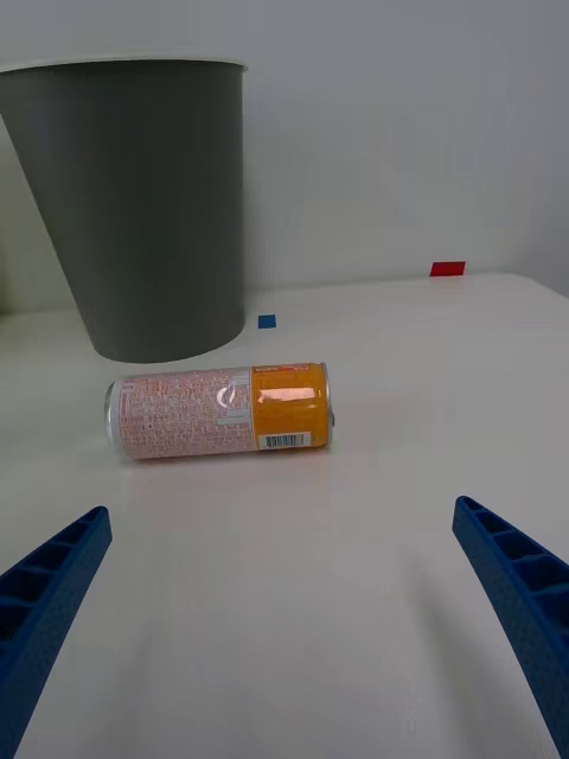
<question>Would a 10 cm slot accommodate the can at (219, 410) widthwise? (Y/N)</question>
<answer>Y</answer>
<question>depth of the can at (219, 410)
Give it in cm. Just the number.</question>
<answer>27.0</answer>
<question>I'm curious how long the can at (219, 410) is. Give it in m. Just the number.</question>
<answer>0.131</answer>
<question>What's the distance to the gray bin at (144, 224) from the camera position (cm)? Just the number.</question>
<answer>35.7</answer>
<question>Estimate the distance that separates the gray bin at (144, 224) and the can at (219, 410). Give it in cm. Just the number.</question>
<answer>17.7</answer>
